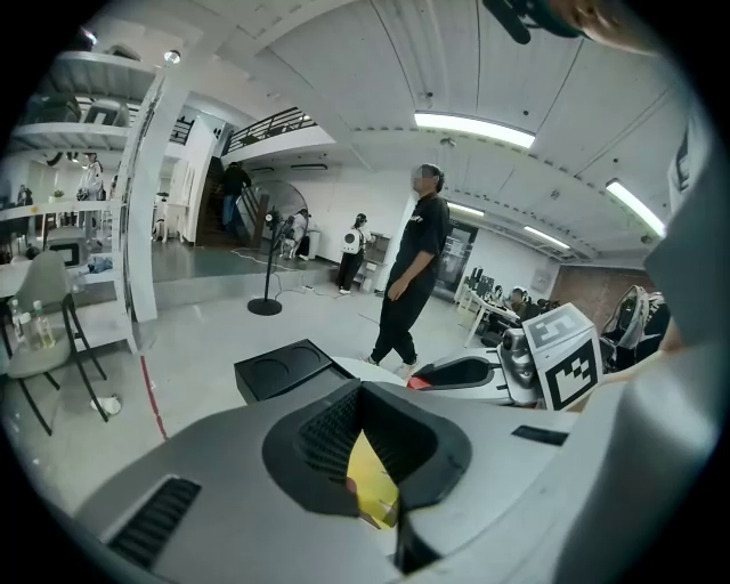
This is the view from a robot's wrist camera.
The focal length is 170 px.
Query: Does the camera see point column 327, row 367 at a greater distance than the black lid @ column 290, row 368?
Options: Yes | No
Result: Yes
